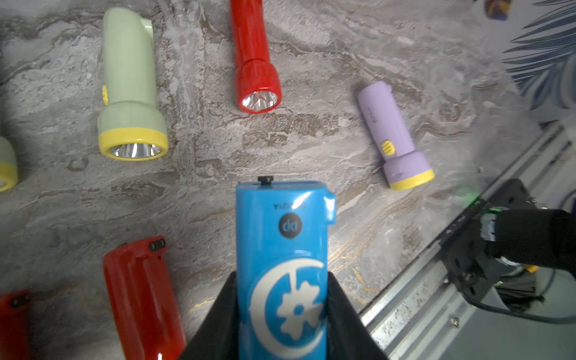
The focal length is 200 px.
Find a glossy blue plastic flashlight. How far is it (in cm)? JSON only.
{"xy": [285, 213], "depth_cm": 6.6}
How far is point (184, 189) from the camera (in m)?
0.187
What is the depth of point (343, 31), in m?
0.275
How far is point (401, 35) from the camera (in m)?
0.306
